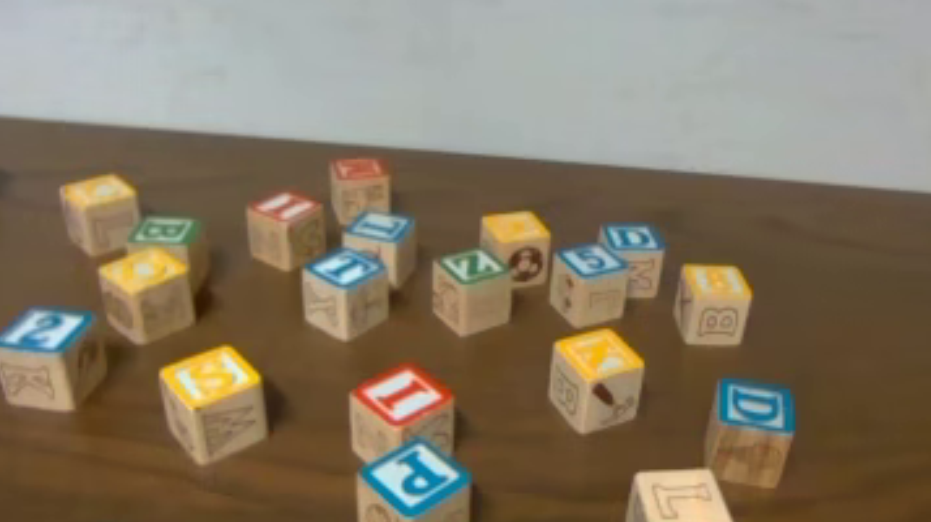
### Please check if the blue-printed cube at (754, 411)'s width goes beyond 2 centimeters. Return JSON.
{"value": true}

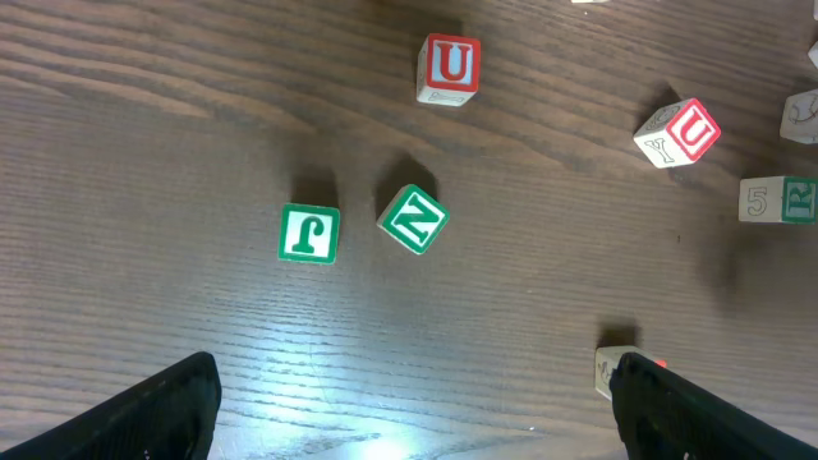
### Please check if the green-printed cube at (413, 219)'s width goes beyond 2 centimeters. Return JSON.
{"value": true}

